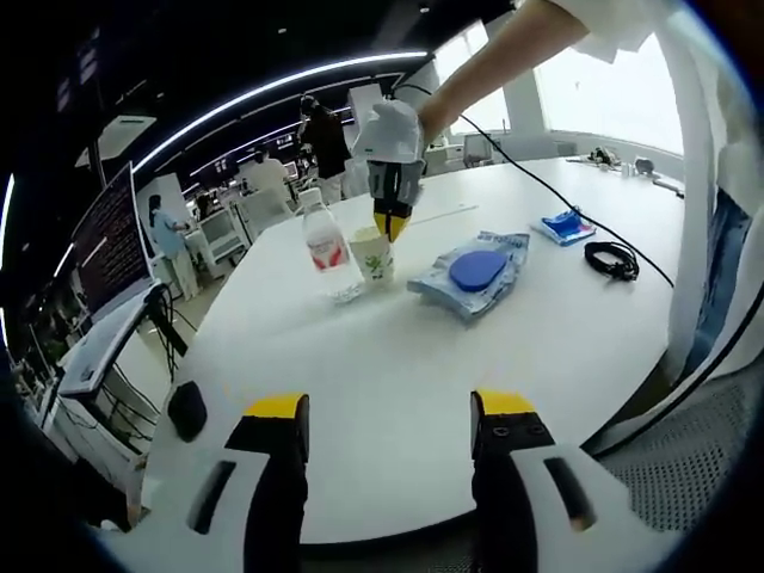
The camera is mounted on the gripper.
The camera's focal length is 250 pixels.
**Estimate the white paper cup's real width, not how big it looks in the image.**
54 millimeters

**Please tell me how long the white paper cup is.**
99 millimeters

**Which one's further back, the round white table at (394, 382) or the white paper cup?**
the white paper cup

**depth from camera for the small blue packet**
404 millimeters

